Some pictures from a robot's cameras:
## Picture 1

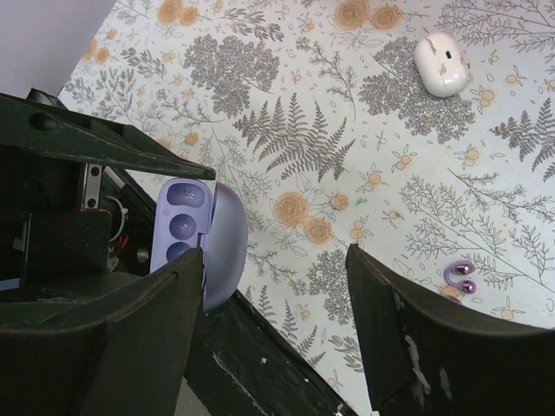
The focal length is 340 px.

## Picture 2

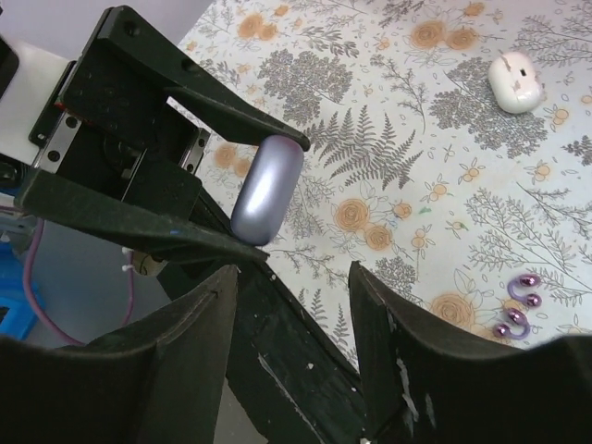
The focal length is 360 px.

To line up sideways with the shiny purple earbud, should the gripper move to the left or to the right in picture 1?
Right
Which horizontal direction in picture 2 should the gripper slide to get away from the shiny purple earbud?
Left
